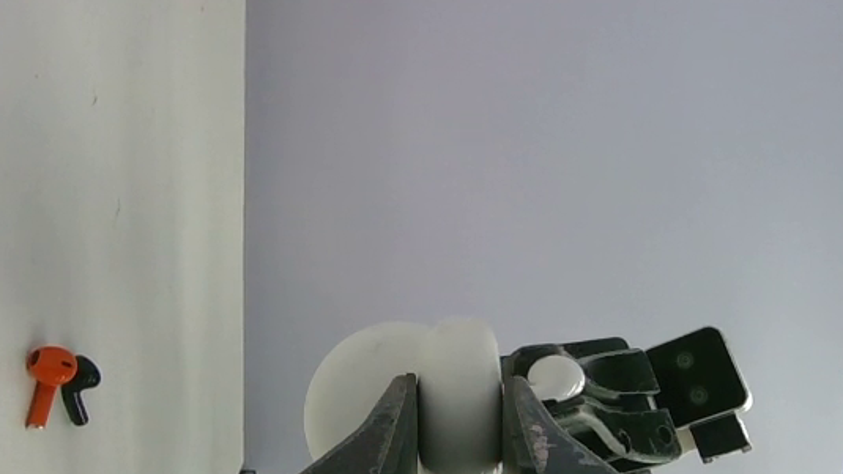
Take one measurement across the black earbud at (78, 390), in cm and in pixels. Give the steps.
True size ≈ 2.8 cm
Opposite edges: (71, 419), (88, 358)
Size in the image = √((88 - 71)² + (419 - 358)²) = 63 px
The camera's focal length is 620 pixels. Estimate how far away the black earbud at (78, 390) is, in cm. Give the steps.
Depth = focal length × true size / size in the image = 620 × 2.8 / 63 = 27.6 cm
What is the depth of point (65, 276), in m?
0.260
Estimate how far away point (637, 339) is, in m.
0.854
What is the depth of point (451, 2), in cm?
72.3
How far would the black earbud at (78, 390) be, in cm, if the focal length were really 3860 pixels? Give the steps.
Depth = focal length × true size / size in the image = 3860 × 2.8 / 63 = 171.6 cm
